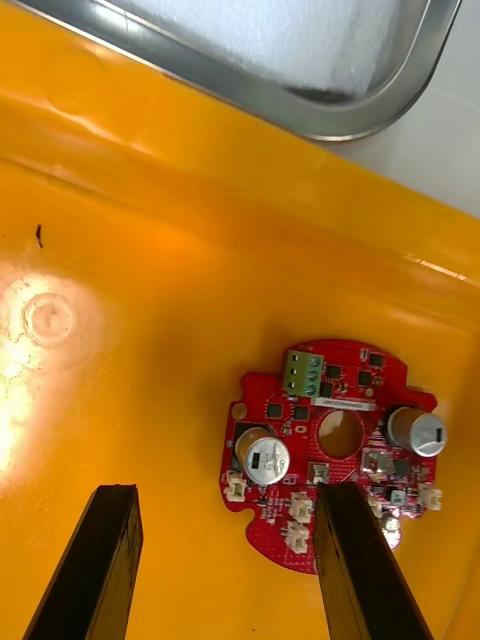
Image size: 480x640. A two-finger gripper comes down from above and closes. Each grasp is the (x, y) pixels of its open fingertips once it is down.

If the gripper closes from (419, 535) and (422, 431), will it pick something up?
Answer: No

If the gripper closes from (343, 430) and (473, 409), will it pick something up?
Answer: Yes

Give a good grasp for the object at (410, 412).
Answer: [[383, 468], [438, 384]]

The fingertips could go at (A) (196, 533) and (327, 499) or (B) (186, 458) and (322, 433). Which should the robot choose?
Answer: B

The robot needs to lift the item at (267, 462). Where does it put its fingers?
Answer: [[210, 469], [302, 420]]

